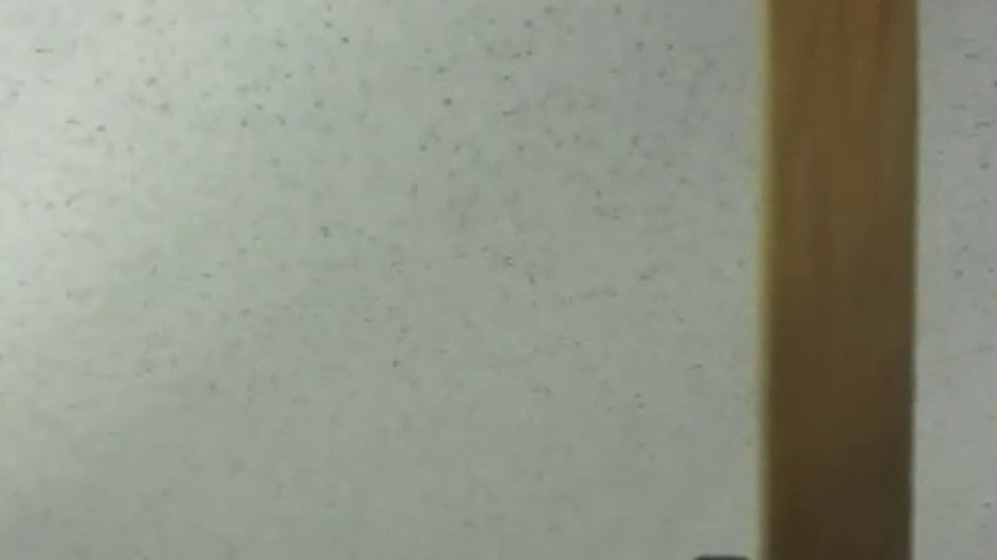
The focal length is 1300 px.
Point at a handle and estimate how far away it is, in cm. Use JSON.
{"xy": [841, 281], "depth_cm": 11.5}
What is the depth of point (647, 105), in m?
0.329
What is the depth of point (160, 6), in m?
0.308
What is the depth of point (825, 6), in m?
0.110
